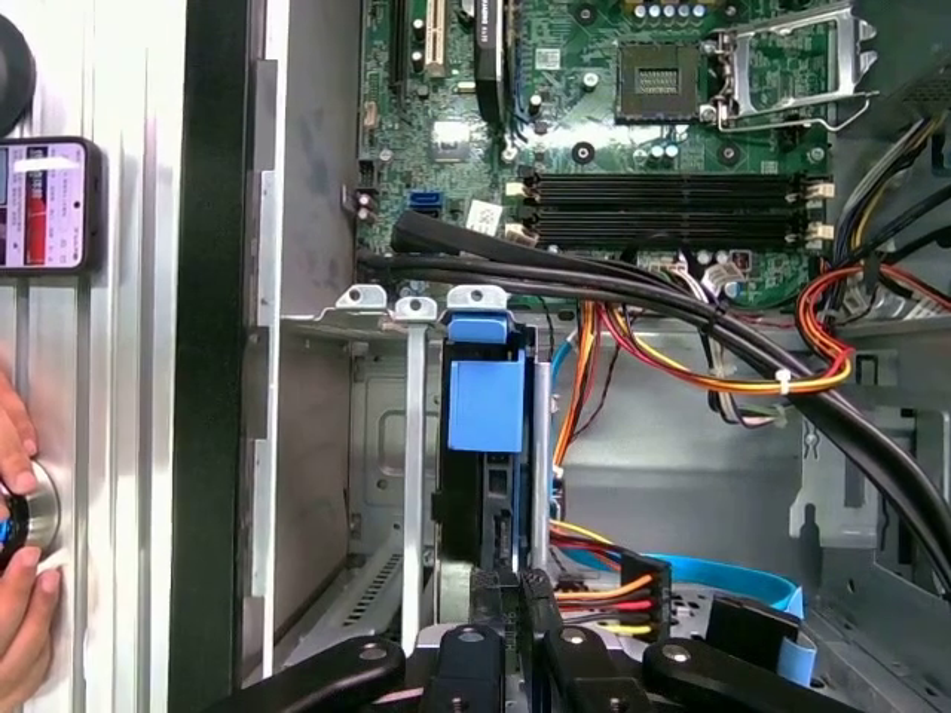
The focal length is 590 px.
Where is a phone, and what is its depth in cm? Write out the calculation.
Pixel: (51, 177)
Edge pixels: (51, 138), (51, 274)
Size in pixels = 274 − 138 = 136 px
Physical size ≈ 7.8 cm
Distance from the camera = focal length × physical size ÷ size in pixels = 590 × 7.8 ÷ 136 = 33.8 cm
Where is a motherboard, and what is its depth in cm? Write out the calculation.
Pixel: (550, 125)
Edge pixels: (360, 154), (828, 154)
Size in pixels = 828 − 360 = 468 px
Physical size ≈ 24.3 cm
Distance from the camera = focal length × physical size ÷ size in pixels = 590 × 24.3 ÷ 468 = 30.6 cm
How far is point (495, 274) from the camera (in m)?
0.242
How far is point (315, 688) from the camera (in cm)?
9.4
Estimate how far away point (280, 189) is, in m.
0.166
